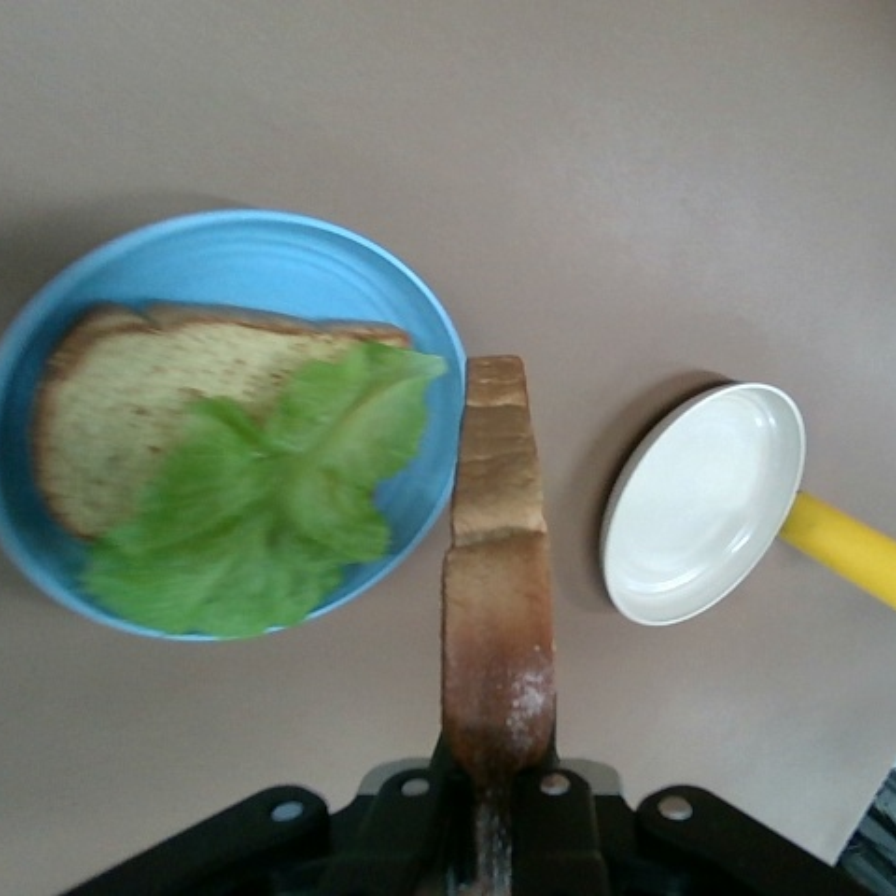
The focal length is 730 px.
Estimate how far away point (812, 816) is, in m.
1.114
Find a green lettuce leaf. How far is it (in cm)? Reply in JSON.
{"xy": [249, 523], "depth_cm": 32.2}
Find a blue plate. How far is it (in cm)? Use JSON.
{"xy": [282, 262], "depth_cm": 30.1}
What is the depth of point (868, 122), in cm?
49.1
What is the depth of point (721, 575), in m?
0.600
